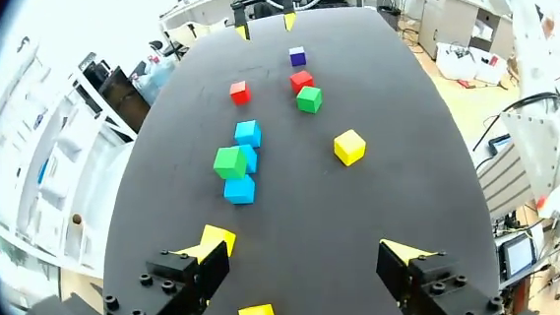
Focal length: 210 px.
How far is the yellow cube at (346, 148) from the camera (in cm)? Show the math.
Actual span ~ 4.0 cm
Edge pixels: (338, 157), (360, 135)
Span in pixels = sqrt((360 - 338)**2 + (157 - 135)**2) = 31 px
Depth = focal length * actual span / span in pixels = 210 * 4.0 / 31 = 27.1 cm
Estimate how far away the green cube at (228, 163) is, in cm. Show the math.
Actual span ~ 4.0 cm
Edge pixels: (213, 164), (246, 162)
Span in pixels = sqrt((246 - 213)**2 + (164 - 162)**2) = 33 px
Depth = focal length * actual span / span in pixels = 210 * 4.0 / 33 = 25.5 cm
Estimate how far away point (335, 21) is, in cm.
51.2
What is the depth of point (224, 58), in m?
0.49
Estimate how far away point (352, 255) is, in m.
0.22
